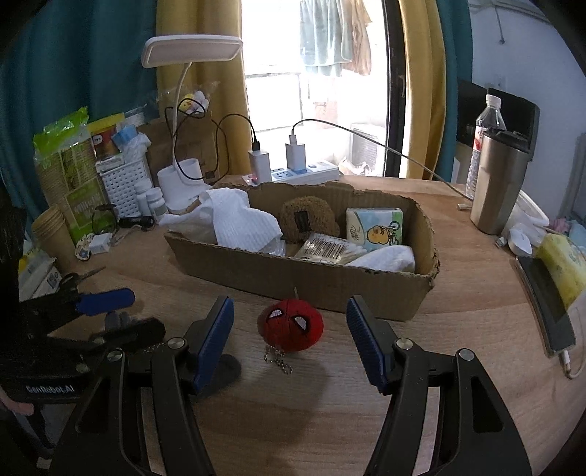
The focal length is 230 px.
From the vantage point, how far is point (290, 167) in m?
0.44

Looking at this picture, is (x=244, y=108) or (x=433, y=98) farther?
(x=433, y=98)

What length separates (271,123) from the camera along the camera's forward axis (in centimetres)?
182.7

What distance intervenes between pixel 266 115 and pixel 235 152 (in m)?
1.49

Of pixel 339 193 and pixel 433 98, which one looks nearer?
pixel 339 193

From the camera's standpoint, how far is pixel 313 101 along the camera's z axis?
154.4 cm

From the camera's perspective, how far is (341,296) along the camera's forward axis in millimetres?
179

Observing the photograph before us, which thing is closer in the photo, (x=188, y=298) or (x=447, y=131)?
(x=188, y=298)

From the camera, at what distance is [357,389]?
0.463ft

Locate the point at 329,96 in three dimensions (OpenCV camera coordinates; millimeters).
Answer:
(304, -1101, 1463)

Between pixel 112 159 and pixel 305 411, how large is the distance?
48.3cm

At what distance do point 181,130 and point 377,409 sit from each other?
1.704 feet

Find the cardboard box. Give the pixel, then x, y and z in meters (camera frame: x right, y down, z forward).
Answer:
(330, 289), at (0.033, 0.040, 0.177)

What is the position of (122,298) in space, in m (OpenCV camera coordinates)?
(-0.153, 0.054, 0.160)

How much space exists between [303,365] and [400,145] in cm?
127.0

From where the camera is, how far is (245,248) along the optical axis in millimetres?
225

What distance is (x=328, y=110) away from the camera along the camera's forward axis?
5.107 feet

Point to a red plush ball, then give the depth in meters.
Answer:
[291, 324], 0.168 meters

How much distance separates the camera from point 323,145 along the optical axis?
196.0 cm
